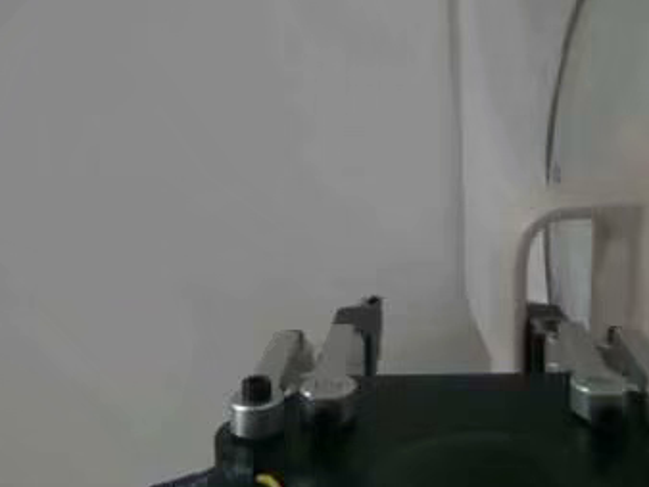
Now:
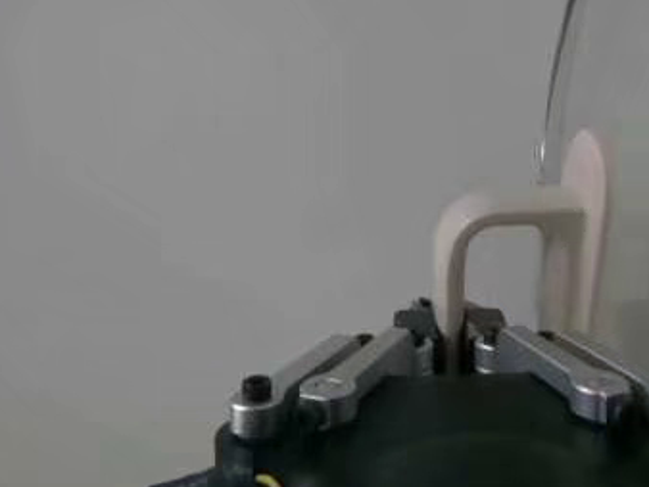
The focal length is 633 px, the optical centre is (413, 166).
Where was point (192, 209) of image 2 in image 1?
out of view
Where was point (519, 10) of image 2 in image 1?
[236, 97]
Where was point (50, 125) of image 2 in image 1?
out of view
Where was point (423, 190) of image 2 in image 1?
[140, 285]
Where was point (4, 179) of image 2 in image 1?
out of view
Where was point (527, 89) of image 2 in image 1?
[249, 178]
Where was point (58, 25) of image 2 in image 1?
out of view
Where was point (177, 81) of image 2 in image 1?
out of view
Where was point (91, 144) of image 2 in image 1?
out of view
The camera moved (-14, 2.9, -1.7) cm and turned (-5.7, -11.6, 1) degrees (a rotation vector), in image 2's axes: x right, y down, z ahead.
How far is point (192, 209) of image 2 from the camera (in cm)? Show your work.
In image 1: out of view, so can't triangulate
Depth by eye ≈ 67.5 cm
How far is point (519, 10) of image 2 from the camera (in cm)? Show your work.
In image 1: (236, 97)
Lens distortion: small
With the camera's turn undone = (236, 97) rotated by (5.7, 11.6, -1) degrees = (365, 38)
Shift in x = 365 − 519 = -154 px
Pixels from centre = 365 − 413 = -48 px
Depth = (focal length × move right − pixels from centre × move ahead) / shift = (633 × (-14) − (-48) × (-1.7)) / (-154) = (-8862 − 81.6) / (-154) = -8943.6 / (-154) = 58.1 cm
